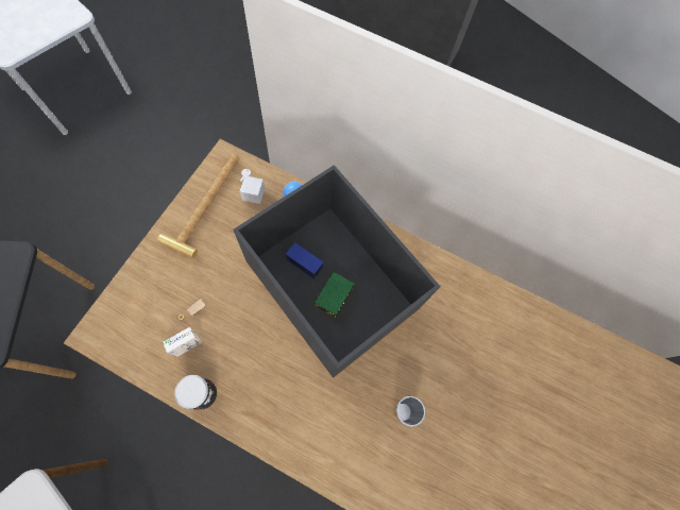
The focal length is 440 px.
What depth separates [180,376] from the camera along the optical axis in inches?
43.45

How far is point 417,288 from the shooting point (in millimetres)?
1098

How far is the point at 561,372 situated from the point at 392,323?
0.543 metres

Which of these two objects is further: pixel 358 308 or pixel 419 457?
pixel 358 308

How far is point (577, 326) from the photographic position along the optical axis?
121.2 centimetres

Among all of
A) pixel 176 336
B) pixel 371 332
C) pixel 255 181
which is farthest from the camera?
pixel 255 181

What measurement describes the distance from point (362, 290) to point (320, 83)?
622 millimetres

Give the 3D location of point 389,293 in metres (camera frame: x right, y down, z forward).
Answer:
(0.138, 0.108, 1.211)

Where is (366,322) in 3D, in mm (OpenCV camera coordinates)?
(70, 183, 1178)

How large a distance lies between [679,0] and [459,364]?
87.08 inches

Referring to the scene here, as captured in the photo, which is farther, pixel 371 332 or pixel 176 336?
pixel 371 332

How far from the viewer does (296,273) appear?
121.6 centimetres

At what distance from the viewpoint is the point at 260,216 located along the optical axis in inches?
40.81

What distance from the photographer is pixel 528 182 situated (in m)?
1.216

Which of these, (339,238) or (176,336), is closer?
(176,336)

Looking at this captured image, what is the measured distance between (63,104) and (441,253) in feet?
7.030

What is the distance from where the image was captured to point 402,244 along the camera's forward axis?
3.377 ft

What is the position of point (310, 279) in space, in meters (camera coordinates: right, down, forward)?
(-0.081, 0.070, 1.212)

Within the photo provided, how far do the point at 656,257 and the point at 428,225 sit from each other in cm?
72.3

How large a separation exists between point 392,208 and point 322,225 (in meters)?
0.512

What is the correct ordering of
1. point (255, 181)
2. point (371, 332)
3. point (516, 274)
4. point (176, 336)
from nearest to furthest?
point (176, 336), point (371, 332), point (255, 181), point (516, 274)

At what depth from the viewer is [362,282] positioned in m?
1.219

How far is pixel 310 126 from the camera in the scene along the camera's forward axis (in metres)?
1.499
